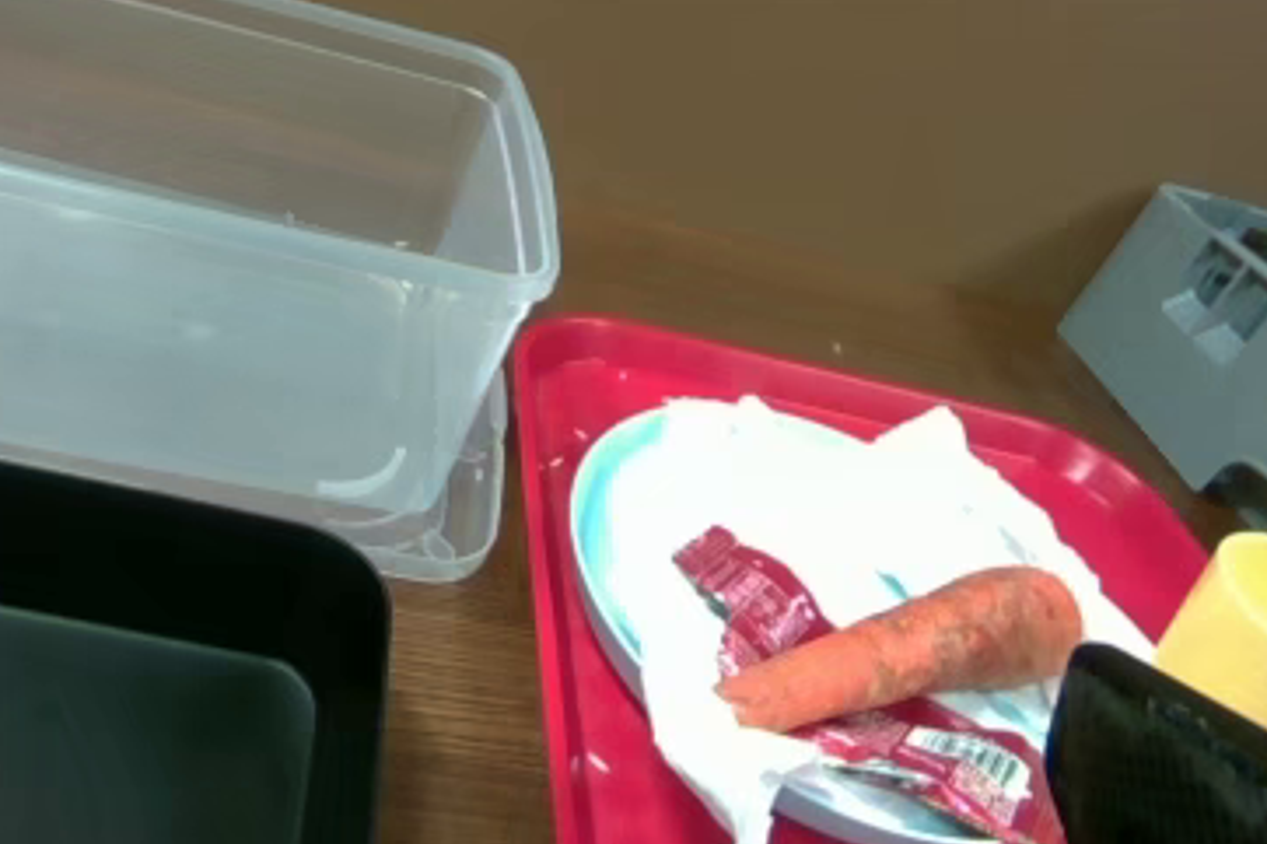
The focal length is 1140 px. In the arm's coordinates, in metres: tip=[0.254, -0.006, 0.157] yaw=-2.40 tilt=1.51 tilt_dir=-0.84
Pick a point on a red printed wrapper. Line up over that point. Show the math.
Red printed wrapper: at (953, 765)
Spot straight below the gripper: below the picture
Error right in the picture ≈ 0.172 m
Error up in the picture ≈ 0.142 m
Picture right, in the arm's axes = (cos(yaw), sin(yaw)) = (cos(-2.40), sin(-2.40)) = (-0.737, -0.675)
Picture up, in the arm's axes = (-sin(yaw), cos(yaw)) = (0.675, -0.737)
Move = error right · picture right + error up · picture up = 0.172 · (-0.737, -0.675) + 0.142 · (0.675, -0.737) = (-0.031, -0.221) m
Goal = tip + move = (0.254, -0.006) + (-0.031, -0.221) = (0.223, -0.227) m
Length of the move = √((-0.031)² + (-0.221)²) = 0.223 m
Lined up to begin with (within 0.02 m)? 0.223 ≥ 0.02, so no
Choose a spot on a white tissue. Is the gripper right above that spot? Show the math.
White tissue: at (876, 506)
Spot straight below the gripper: below the picture
Error right in the picture ≈ 0.185 m
Error up in the picture ≈ 0.259 m
Picture right, in the arm's axes = (cos(yaw), sin(yaw)) = (cos(-2.40), sin(-2.40)) = (-0.737, -0.675)
Picture up, in the arm's axes = (-sin(yaw), cos(yaw)) = (0.675, -0.737)
Move = error right · picture right + error up · picture up = 0.185 · (-0.737, -0.675) + 0.259 · (0.675, -0.737) = (0.038, -0.316) m
Goal = tip + move = (0.254, -0.006) + (0.038, -0.316) = (0.292, -0.322) m
Length of the move = √(0.038² + (-0.316)²) = 0.318 m
Lined up (within 0.02 m)? 0.318 ≥ 0.02, so no
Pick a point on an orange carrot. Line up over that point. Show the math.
Orange carrot: at (985, 632)
Spot straight below the gripper: below the picture
Error right in the picture ≈ 0.193 m
Error up in the picture ≈ 0.185 m
Picture right, in the arm's axes = (cos(yaw), sin(yaw)) = (cos(-2.40), sin(-2.40)) = (-0.737, -0.675)
Picture up, in the arm's axes = (-sin(yaw), cos(yaw)) = (0.675, -0.737)
Move = error right · picture right + error up · picture up = 0.193 · (-0.737, -0.675) + 0.185 · (0.675, -0.737) = (-0.017, -0.267) m
Goal = tip + move = (0.254, -0.006) + (-0.017, -0.267) = (0.237, -0.273) m
Length of the move = √((-0.017)² + (-0.267)²) = 0.268 m
Lined up to begin with (within 0.02 m)? 0.268 ≥ 0.02, so no
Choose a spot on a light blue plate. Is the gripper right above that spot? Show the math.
Light blue plate: at (852, 810)
Spot straight below the gripper: below the picture
Error right in the picture ≈ 0.138 m
Error up in the picture ≈ 0.123 m
Picture right, in the arm's axes = (cos(yaw), sin(yaw)) = (cos(-2.40), sin(-2.40)) = (-0.737, -0.675)
Picture up, in the arm's axes = (-sin(yaw), cos(yaw)) = (0.675, -0.737)
Move = error right · picture right + error up · picture up = 0.138 · (-0.737, -0.675) + 0.123 · (0.675, -0.737) = (-0.019, -0.184) m
Goal = tip + move = (0.254, -0.006) + (-0.019, -0.184) = (0.235, -0.190) m
Length of the move = √((-0.019)² + (-0.184)²) = 0.185 m
Lined up (within 0.02 m)? 0.185 ≥ 0.02, so no
